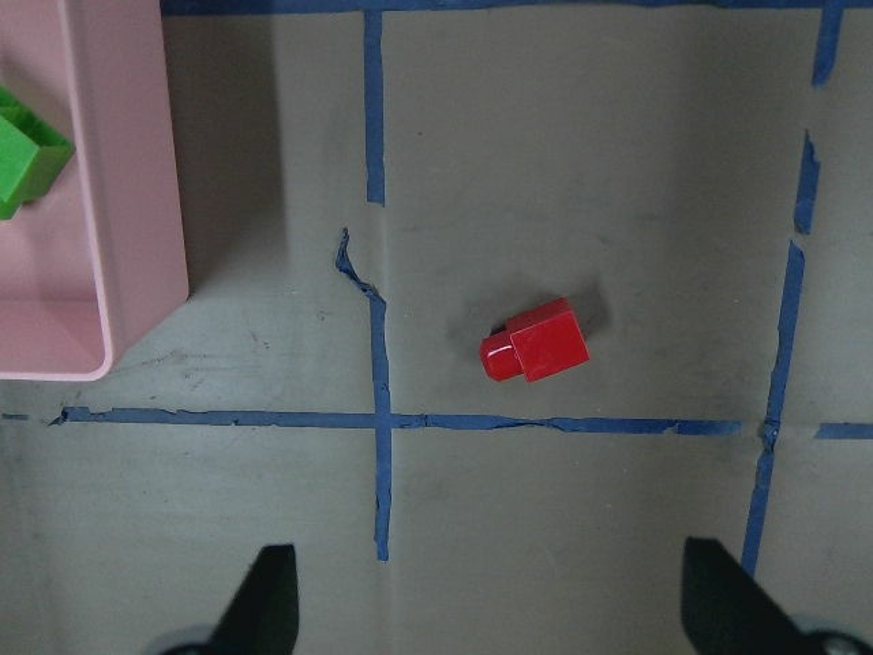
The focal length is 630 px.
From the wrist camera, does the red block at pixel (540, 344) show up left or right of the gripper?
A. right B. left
A
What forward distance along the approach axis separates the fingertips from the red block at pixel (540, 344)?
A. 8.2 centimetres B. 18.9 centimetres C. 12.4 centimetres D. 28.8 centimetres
B
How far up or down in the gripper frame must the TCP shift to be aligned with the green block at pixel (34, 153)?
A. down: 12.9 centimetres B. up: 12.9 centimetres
B
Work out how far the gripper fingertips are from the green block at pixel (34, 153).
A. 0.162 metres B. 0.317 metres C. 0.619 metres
B
